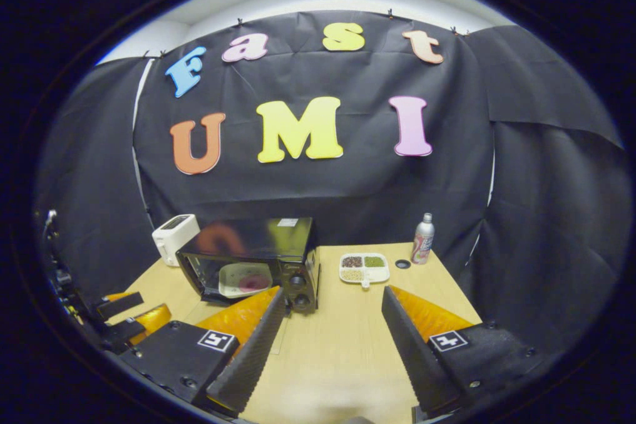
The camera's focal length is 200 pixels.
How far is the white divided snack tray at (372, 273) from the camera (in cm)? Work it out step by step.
Physical span ≈ 15.9 cm
Edges: (339, 270), (389, 270)
Span in the image = 389 - 339 = 50 px
Depth = focal length * physical span / span in the image = 200 * 15.9 / 50 = 63.6 cm
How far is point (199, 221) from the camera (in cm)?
80.7
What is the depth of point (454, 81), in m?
0.595
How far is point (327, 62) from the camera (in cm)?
62.3
